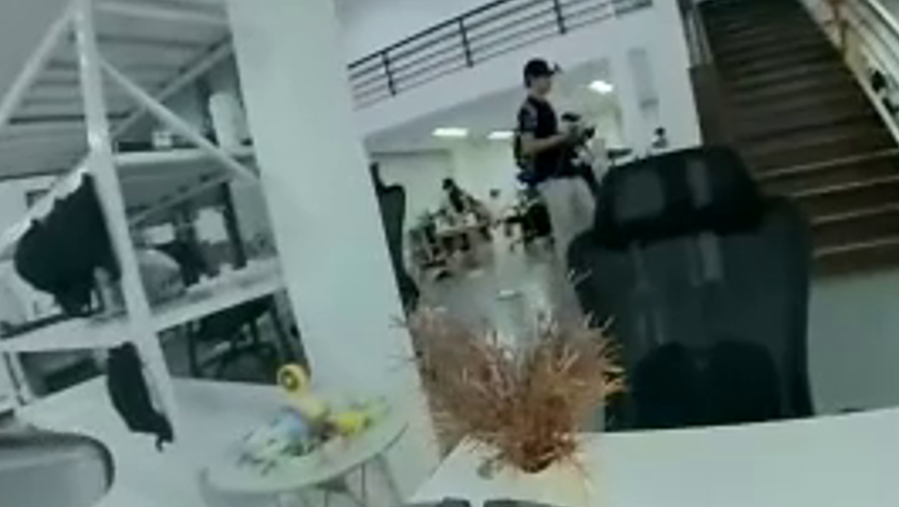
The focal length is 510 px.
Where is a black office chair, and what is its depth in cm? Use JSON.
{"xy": [694, 268], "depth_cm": 99.5}
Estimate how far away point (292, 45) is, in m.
1.312
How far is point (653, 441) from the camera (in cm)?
64.4
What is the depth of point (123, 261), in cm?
102.5
